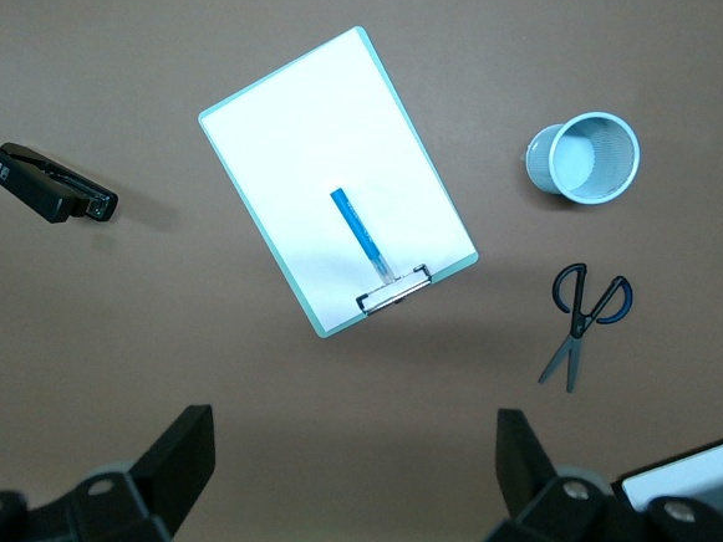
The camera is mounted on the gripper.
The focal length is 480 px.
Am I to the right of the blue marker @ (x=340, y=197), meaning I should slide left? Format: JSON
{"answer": true}
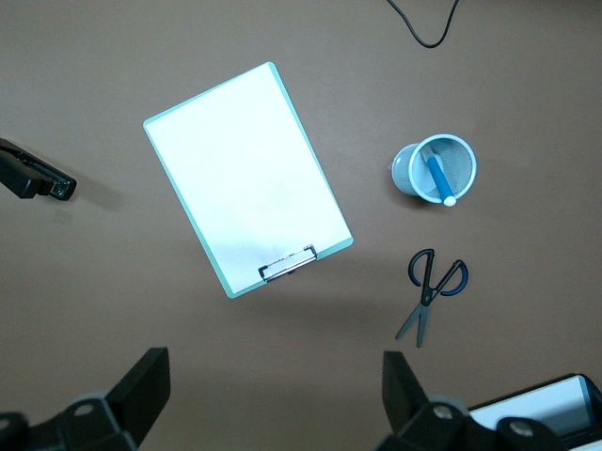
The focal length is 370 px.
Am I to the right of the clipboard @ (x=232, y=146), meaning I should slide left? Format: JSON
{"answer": true}
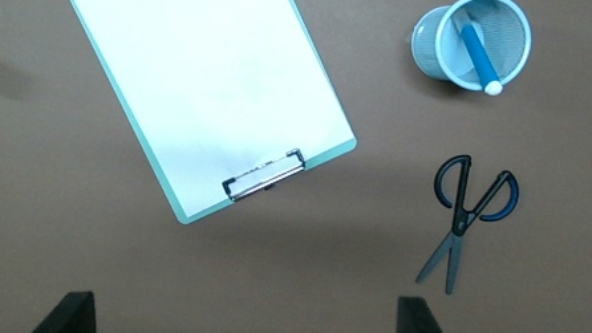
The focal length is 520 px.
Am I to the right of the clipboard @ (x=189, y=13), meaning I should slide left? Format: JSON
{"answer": true}
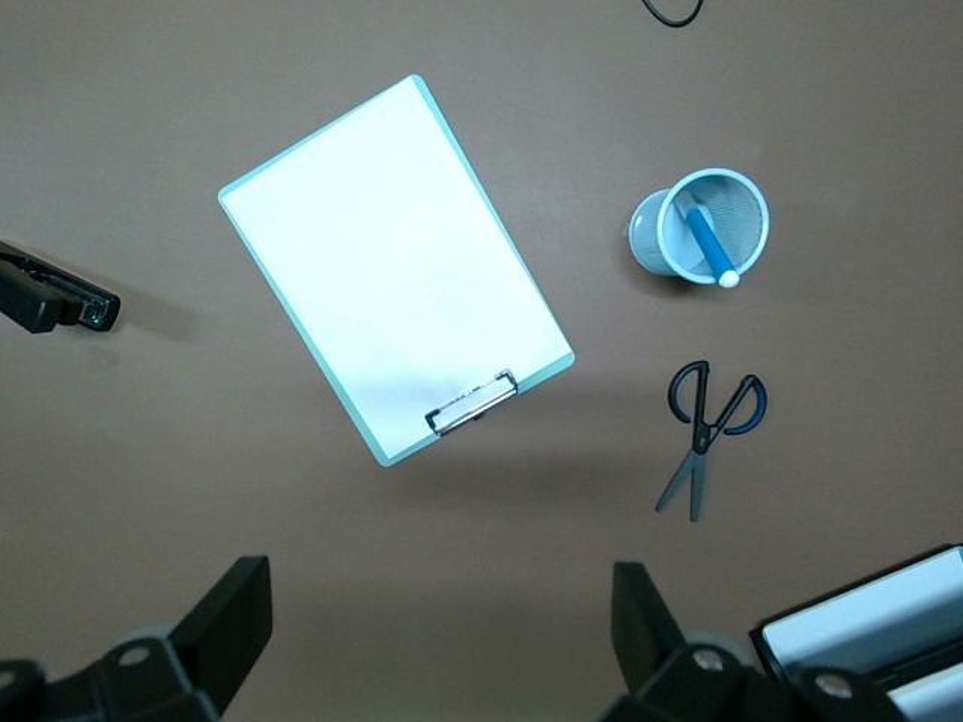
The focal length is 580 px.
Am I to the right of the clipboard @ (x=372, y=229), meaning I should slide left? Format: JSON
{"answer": true}
